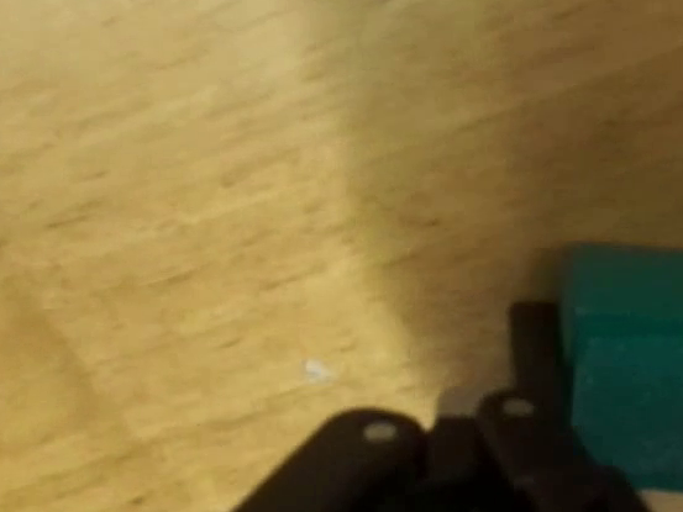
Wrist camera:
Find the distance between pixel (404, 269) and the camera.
Approximately 6.4 inches.

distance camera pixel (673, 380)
Approximately 5.1 inches.

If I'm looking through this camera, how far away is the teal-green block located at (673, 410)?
Approximately 5.2 inches.

